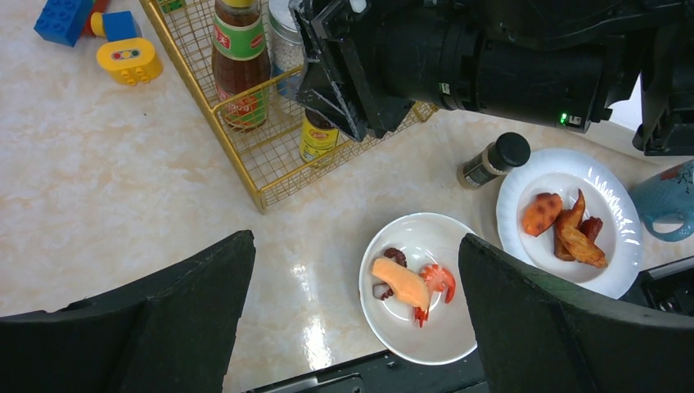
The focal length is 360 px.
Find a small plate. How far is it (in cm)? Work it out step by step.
Position in the image: (560, 171)
Edges: (502, 186), (641, 244)
Span in pixels = √((641 − 502)² + (244 − 186)²) = 151 px
Real span ≈ 20.3 cm
Distance from the camera = focal length × real span / span in pixels = 360 × 20.3 / 151 = 48.4 cm
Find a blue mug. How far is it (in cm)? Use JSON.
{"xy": [664, 196], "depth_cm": 45.8}
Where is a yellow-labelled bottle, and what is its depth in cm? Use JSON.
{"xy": [319, 134], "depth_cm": 34.4}
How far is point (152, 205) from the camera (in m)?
0.408
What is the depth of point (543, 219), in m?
0.459
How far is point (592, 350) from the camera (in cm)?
6.4
